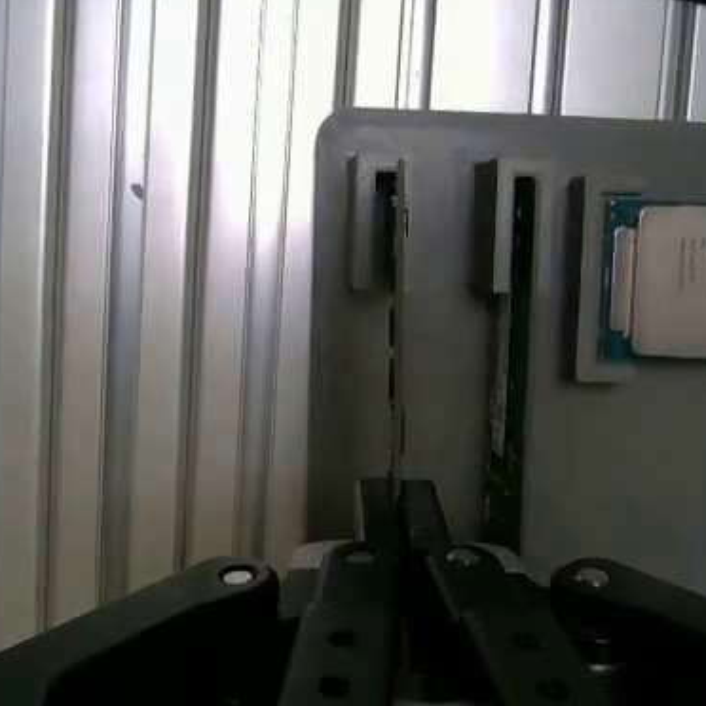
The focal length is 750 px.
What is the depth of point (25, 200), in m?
0.21
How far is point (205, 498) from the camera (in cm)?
22.2
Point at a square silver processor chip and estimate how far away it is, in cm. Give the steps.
Location: (699, 300)
Edge pixels: (700, 205), (700, 357)
Apparent size = 357 - 205 = 152 px
Actual size ≈ 4.2 cm
Depth = focal length * actual size / apparent size = 750 * 4.2 / 152 = 20.7 cm
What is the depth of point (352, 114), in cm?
21.0
